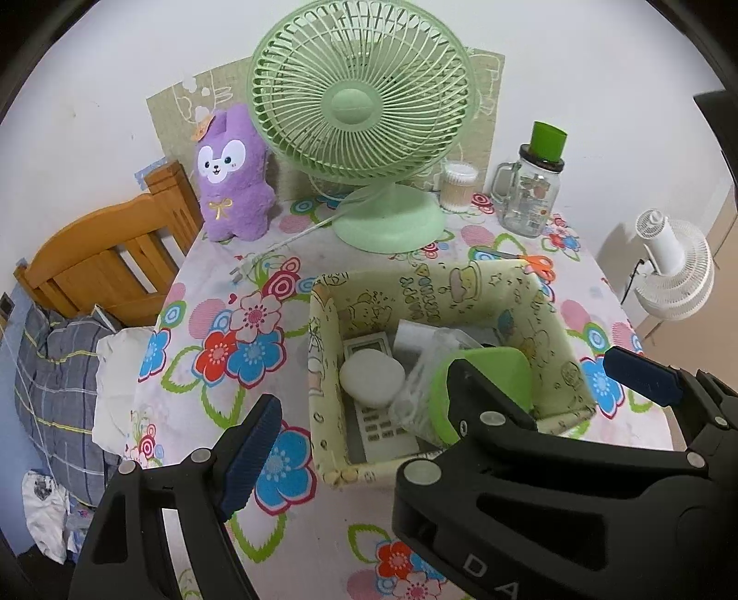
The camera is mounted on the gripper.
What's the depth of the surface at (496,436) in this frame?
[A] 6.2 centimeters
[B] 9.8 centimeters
A
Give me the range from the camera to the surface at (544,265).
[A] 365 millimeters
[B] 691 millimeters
A
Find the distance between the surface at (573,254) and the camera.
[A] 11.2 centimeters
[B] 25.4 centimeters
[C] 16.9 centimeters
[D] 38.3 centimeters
D
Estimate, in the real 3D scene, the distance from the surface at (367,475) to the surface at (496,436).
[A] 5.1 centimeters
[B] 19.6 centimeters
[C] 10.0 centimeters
C
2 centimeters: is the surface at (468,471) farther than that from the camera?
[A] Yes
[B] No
A
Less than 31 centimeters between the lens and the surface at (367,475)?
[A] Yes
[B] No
A
